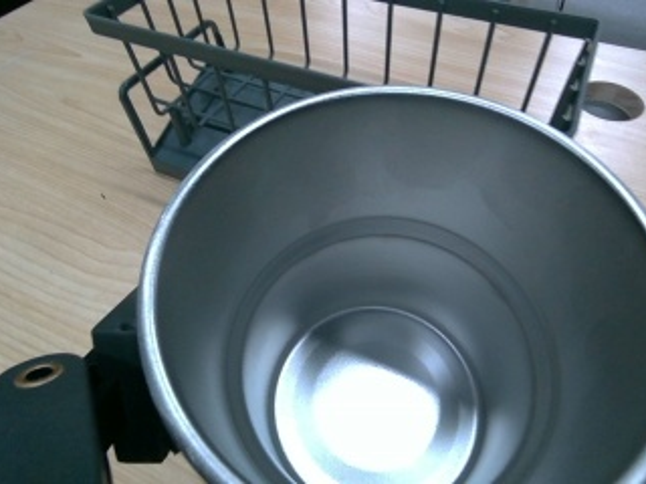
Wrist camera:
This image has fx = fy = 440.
Q: Range to the spot at pixel (x=632, y=29)? No need to be exact. Spell it out.
A: one hundred fifty-nine centimetres
Q: Compute the norm of the vector from the spot at pixel (x=590, y=119) to the spot at pixel (x=9, y=218). No need to be exact. Spell it out.
A: thirty-nine centimetres
Q: Please report how much more distance separates the camera from the spot at pixel (x=47, y=138) than from the spot at pixel (x=9, y=218). No need to be exact. Spell it out.
A: five centimetres
Q: How far does the spot at pixel (x=73, y=158) lie from the point of view of this shot? No need to be exact. Spell it out.
A: thirty-one centimetres
Q: Roughly how far is the spot at pixel (x=632, y=29) from the spot at pixel (x=73, y=158) in the actual scene? No need to be exact. Spell it out.
A: two hundred centimetres
Q: Along the viewing direction, how far away is the spot at pixel (x=19, y=97)? No need to be exact. Spell it out.
A: thirty-six centimetres
Q: Distance between the spot at pixel (x=47, y=138) and the spot at pixel (x=19, y=97) please
No need to be exact. Spell it out.
A: seven centimetres
Q: Let me know whether the spot at pixel (x=590, y=119) is farther from the camera than 60 centimetres. (yes/no)
A: no
